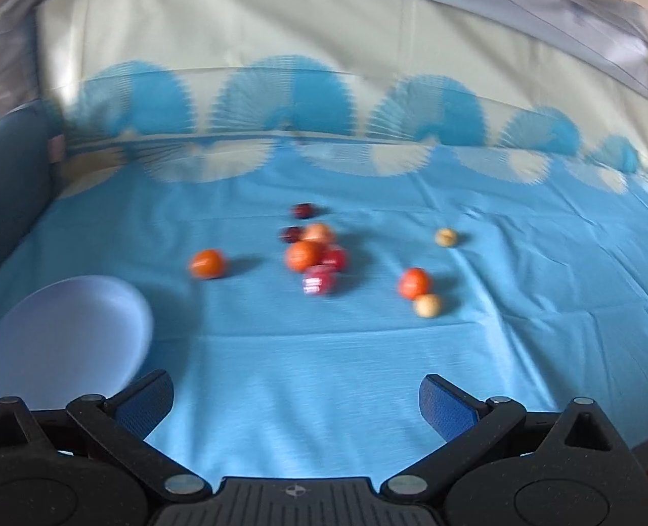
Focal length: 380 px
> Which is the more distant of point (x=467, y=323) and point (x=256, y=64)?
point (x=256, y=64)
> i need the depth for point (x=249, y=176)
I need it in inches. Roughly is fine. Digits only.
24
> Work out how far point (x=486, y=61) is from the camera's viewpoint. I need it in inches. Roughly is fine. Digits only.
26
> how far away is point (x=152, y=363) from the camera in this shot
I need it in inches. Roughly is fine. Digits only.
13
